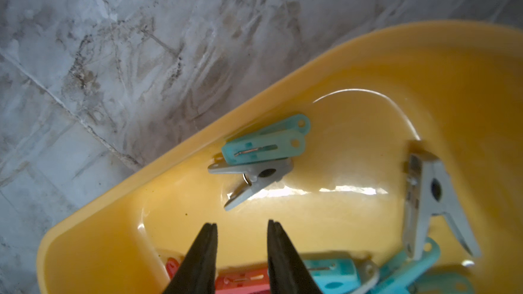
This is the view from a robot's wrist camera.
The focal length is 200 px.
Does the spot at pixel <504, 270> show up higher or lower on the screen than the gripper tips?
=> Lower.
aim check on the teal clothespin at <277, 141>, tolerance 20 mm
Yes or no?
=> No.
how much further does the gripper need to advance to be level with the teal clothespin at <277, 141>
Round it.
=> 3 cm.
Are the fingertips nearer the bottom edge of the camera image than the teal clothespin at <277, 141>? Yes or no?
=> Yes.
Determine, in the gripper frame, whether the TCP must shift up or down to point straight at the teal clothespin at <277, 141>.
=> Up.
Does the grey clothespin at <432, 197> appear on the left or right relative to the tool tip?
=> Right.
